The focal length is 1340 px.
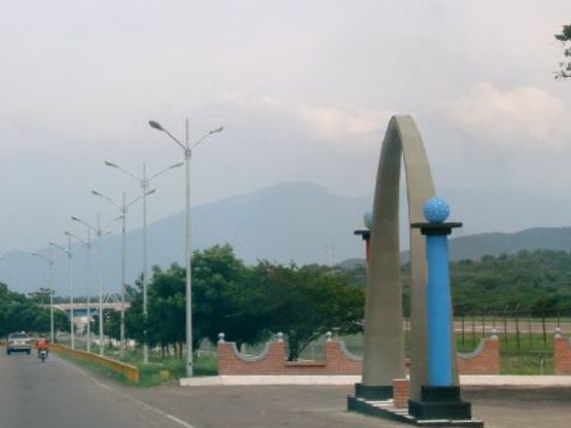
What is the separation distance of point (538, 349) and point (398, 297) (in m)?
28.6

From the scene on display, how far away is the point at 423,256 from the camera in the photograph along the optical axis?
1070 inches

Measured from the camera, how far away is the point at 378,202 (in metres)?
32.3

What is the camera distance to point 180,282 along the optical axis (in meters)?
66.2

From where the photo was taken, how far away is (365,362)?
3259cm

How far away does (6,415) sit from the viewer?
3147cm

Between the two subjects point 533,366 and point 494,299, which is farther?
point 494,299

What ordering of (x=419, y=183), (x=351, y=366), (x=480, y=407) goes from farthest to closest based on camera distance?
(x=351, y=366) > (x=480, y=407) > (x=419, y=183)

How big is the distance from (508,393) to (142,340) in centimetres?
3637

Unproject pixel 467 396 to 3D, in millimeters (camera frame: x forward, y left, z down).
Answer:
(38862, -5198, 5224)

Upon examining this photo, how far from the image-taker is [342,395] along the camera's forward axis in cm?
4071

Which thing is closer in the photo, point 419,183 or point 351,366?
point 419,183

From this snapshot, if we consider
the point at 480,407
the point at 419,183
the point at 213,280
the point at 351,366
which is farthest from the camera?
the point at 213,280

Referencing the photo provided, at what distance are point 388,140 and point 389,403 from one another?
5986mm

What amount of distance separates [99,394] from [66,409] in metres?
9.38

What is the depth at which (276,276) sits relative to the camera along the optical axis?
58.5 metres

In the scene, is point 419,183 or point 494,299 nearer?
point 419,183

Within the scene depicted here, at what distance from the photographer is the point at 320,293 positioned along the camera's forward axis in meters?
58.2

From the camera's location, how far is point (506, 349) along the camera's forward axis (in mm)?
61543

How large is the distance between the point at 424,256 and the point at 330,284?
31315 mm

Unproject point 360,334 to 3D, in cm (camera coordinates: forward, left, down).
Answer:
(6616, -367, 592)

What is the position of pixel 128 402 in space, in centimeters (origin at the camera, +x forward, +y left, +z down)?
(3777, 444, 533)

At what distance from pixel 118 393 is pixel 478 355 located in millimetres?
12986
